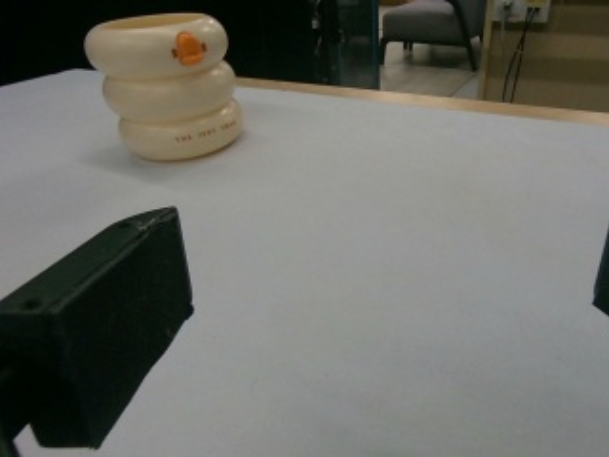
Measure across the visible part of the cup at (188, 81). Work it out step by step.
Actual size: about 9.7 cm
Opposite edges: (106, 98), (233, 73)
Apparent size = sqrt((233 - 106)^2 + (98 - 73)^2) = 129 px
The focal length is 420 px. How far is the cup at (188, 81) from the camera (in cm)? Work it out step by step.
Depth = focal length * actual size / apparent size = 420 * 9.7 / 129 = 31.6 cm
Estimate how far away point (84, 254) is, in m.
0.067
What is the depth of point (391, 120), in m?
0.396
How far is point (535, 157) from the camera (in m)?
0.312
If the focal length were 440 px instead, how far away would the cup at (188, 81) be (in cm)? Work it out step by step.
Depth = focal length * actual size / apparent size = 440 * 9.7 / 129 = 33.1 cm
